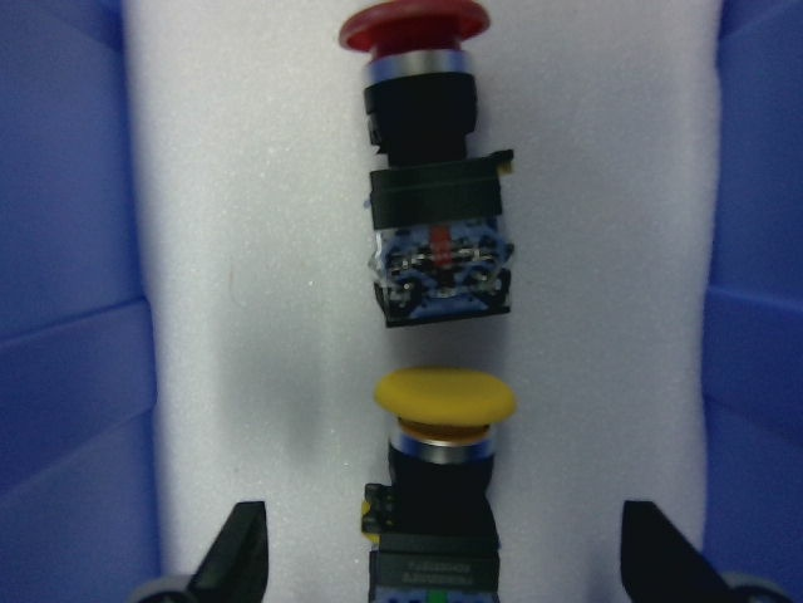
how far is the red cap off the gripper centerline, left or right? Reply in plain English.
Relative to the jaws, the side-to-side position of the red cap is 1.4 cm to the left.
Robot, how far up or down in your own frame do you need to shift to line up with the red cap? Reply in plain English.
In the wrist camera image, the vertical offset of the red cap from the gripper's pointing line is 12.4 cm up.
please estimate depth for the red cap
Reply in plain English.
Seen from the camera, the red cap lies at a depth of 13.6 cm.
